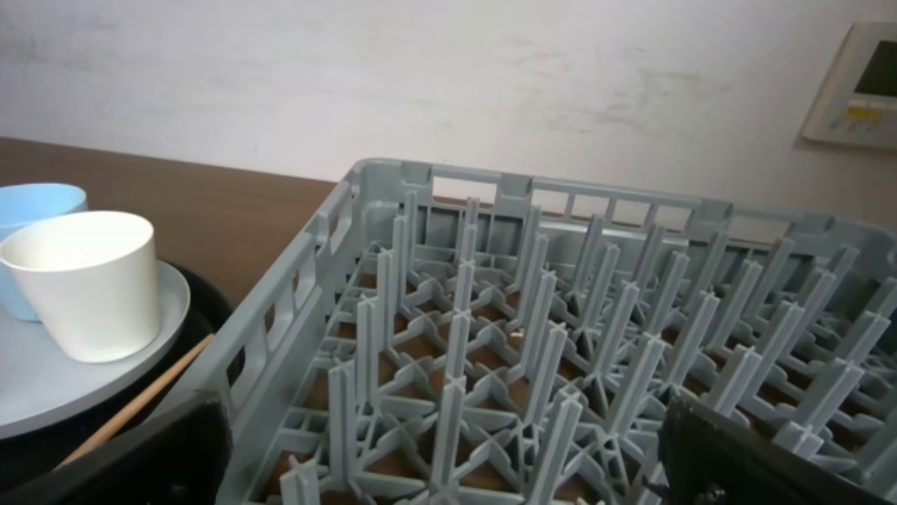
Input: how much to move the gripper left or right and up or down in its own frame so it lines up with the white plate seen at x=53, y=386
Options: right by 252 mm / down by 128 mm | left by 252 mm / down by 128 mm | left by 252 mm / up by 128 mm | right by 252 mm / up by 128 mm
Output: left by 252 mm / down by 128 mm
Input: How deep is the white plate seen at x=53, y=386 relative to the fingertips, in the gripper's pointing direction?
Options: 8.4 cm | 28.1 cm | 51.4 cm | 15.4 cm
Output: 15.4 cm
